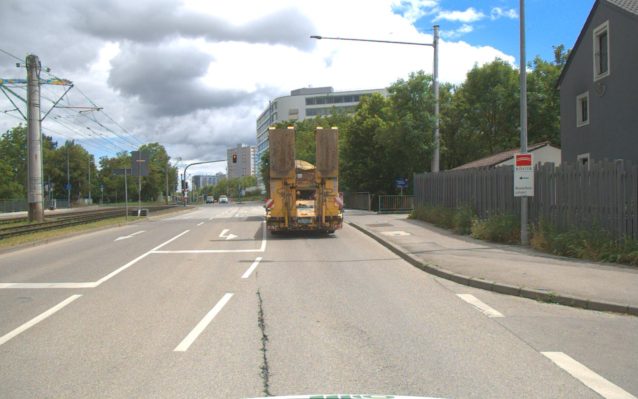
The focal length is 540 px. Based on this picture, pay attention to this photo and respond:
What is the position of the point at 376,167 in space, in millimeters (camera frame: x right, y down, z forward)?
(3884, -2023, 39965)

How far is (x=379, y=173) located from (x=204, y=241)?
2647cm

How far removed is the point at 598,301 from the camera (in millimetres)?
7491

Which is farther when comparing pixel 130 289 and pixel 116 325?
pixel 130 289

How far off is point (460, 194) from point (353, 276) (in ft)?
29.8

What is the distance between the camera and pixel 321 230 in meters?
17.4

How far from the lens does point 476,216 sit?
15937 mm

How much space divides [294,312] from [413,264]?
498 cm

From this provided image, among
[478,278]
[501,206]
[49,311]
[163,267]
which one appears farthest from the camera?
[501,206]

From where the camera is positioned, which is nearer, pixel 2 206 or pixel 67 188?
pixel 2 206

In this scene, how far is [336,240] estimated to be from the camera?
16.9 m

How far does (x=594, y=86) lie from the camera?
23.1 meters

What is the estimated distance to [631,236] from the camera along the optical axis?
1041 centimetres

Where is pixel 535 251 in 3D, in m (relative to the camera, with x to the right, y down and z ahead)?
(4.66, 1.16, 11.87)

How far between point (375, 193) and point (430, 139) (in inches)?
322

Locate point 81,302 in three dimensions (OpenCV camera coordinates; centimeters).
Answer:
(-335, 140, 741)

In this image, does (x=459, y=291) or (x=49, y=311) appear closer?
(x=49, y=311)

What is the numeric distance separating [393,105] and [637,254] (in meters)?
24.5

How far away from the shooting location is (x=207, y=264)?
1167 cm

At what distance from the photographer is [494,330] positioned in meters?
6.12

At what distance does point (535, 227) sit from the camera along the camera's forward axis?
1287 cm

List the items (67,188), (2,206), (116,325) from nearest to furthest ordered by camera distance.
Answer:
(116,325)
(2,206)
(67,188)

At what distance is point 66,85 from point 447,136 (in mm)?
23664
